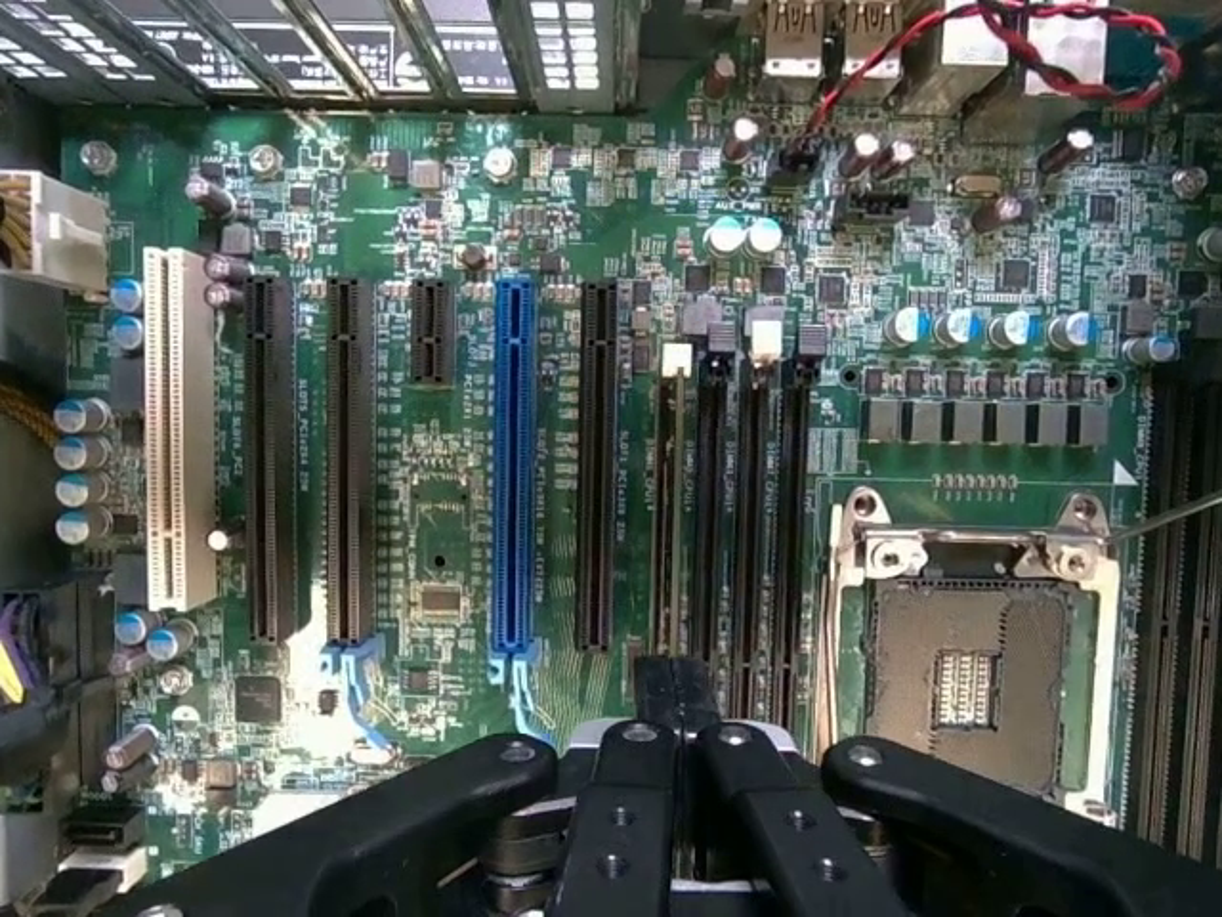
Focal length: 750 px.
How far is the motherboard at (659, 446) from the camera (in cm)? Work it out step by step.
True size ≈ 26.8 cm
Edge pixels: (70, 479), (1149, 420)
Size in pixels = sqrt((1149 - 70)^2 + (479 - 420)^2) = 1081 px
Distance from the camera = focal length * true size / size in pixels = 750 * 26.8 / 1081 = 18.6 cm
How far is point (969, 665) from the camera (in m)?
0.191
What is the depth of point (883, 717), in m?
0.192
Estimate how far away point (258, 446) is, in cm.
18.0
